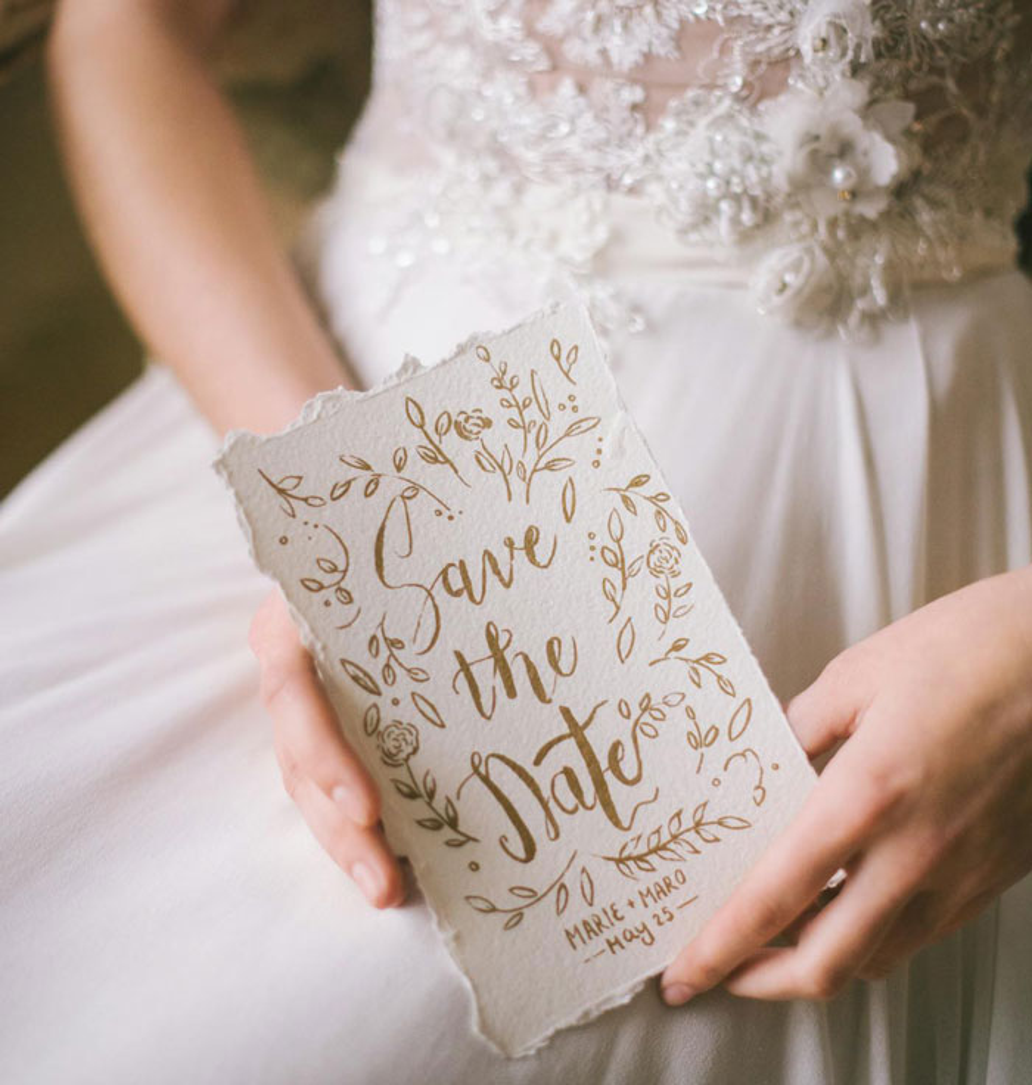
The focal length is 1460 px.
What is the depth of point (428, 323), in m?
0.534
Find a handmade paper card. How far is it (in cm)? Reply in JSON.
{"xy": [525, 662], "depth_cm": 38.9}
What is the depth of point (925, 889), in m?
0.399
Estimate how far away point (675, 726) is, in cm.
39.6
